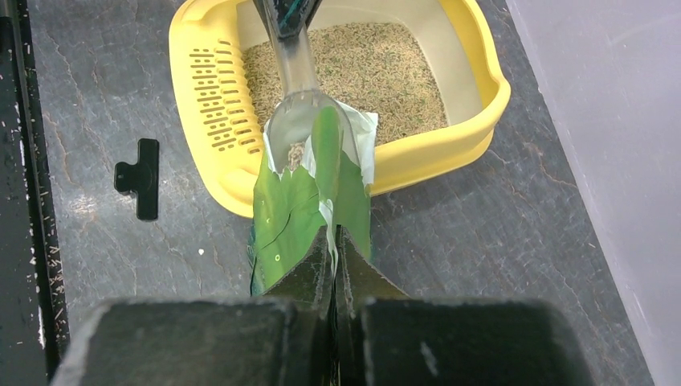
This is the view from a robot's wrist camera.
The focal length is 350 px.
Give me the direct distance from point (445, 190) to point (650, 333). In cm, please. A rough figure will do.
approximately 36 centimeters
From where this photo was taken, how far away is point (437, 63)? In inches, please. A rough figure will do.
approximately 20 inches
